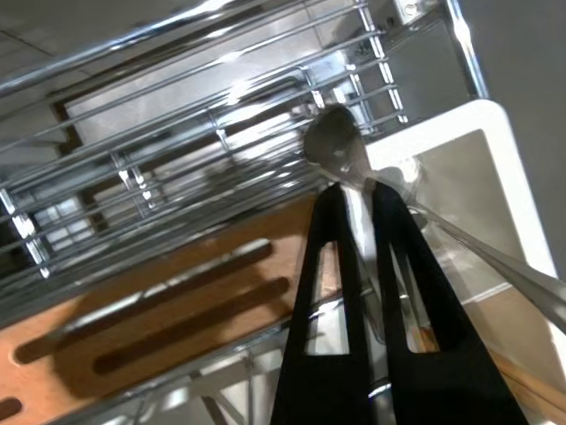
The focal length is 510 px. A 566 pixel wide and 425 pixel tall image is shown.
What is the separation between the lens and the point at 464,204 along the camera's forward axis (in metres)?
0.25

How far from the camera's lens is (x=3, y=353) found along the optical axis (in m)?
0.23

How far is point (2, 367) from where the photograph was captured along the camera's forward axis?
8.88 inches

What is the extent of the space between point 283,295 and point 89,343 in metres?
0.09

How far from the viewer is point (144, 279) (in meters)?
0.22

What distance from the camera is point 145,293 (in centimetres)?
22.1

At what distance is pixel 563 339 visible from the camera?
224 millimetres

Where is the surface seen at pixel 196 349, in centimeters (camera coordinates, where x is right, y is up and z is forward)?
(-3.7, -5.9, 22.2)

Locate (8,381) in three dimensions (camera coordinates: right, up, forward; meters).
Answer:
(-0.118, -0.073, 0.225)

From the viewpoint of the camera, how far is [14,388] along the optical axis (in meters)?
0.23

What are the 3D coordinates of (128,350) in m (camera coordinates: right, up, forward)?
(-0.067, -0.060, 0.223)

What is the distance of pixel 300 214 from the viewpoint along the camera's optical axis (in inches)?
8.54

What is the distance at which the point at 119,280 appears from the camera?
220 millimetres
